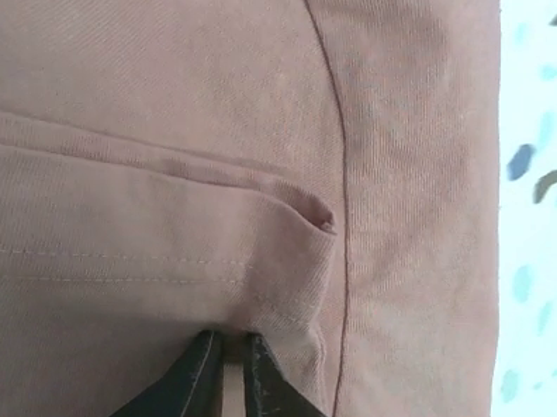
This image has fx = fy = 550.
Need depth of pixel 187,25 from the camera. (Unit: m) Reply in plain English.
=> The estimated depth of pixel 187,25 from the camera is 0.133 meters.
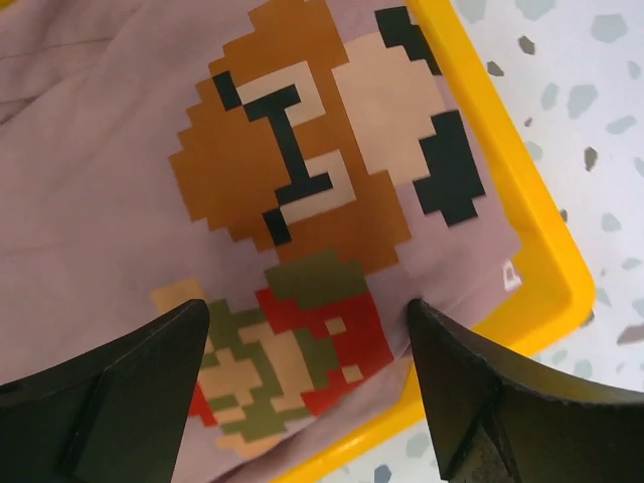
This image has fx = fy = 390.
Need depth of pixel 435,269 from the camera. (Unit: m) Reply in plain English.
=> The estimated depth of pixel 435,269 from the camera is 0.149 meters.
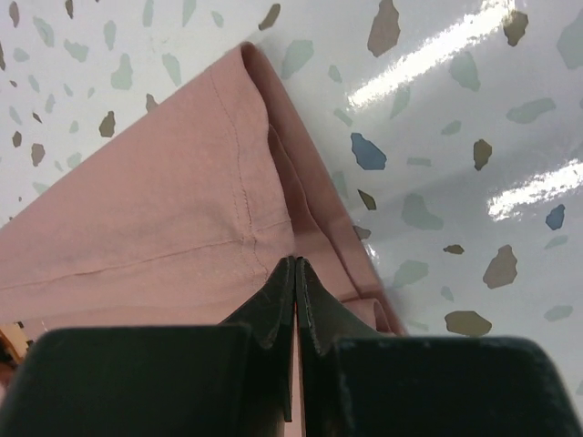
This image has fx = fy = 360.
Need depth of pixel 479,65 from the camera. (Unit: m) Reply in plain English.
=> The estimated depth of pixel 479,65 from the camera is 0.143 meters.
